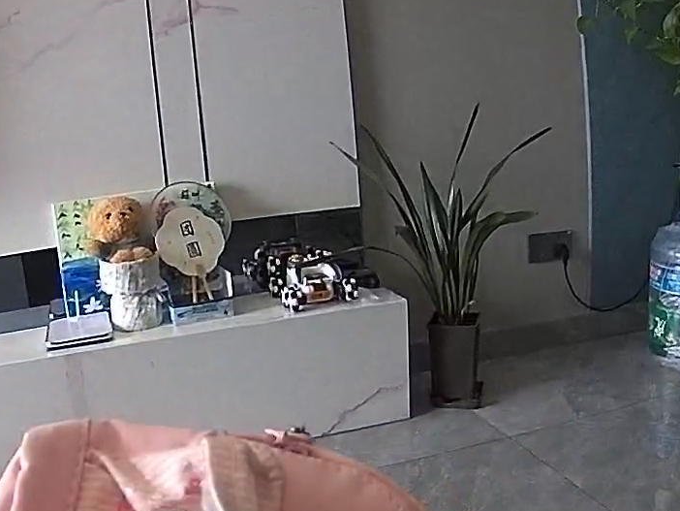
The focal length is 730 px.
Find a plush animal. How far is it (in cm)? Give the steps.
Pixel: (116, 220)
Endpoints: (87, 236), (144, 224)
Size in the image = √((144 - 87)² + (236 - 224)²) = 58 px
Actual size ≈ 13.3 cm
Distance from the camera = focal length × actual size / size in the image = 730 × 13.3 / 58 = 167.4 cm
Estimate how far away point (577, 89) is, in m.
1.888
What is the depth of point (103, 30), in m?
1.570
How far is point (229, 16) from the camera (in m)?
1.623
